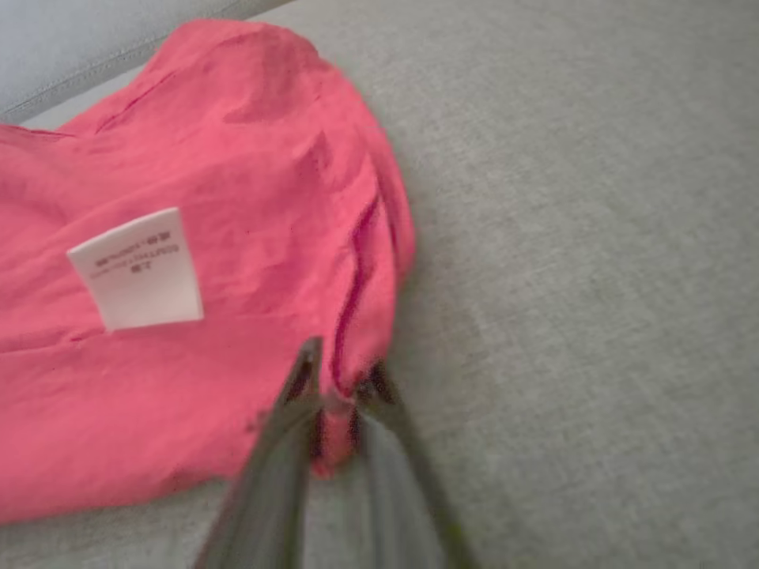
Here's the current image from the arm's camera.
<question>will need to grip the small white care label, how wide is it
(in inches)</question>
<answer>1.0</answer>
